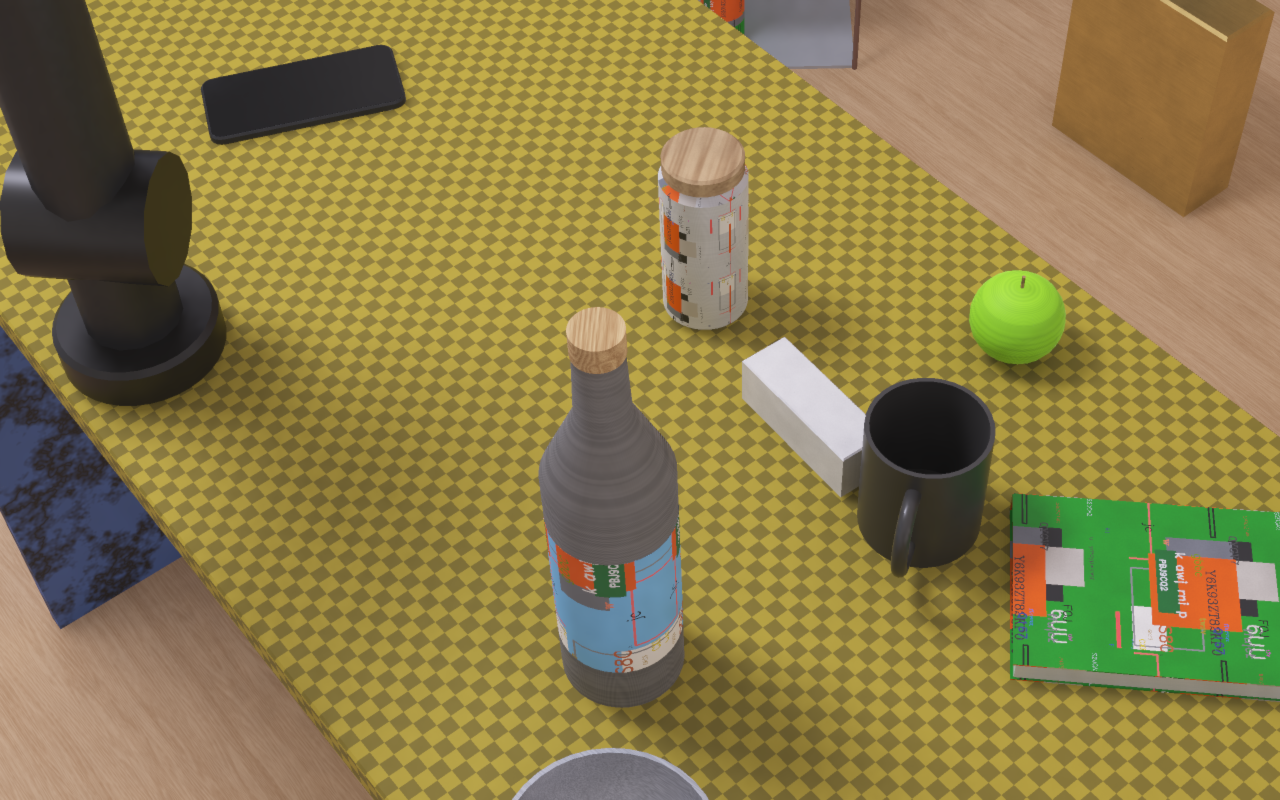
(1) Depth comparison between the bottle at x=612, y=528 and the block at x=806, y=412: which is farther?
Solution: When the bottle at x=612, y=528 and the block at x=806, y=412 are compared by camera distance, the farther is the block.
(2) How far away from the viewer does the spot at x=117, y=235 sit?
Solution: The camera is separated from the spot at x=117, y=235 by 4.0 feet.
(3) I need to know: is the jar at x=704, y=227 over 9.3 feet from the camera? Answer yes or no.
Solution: no
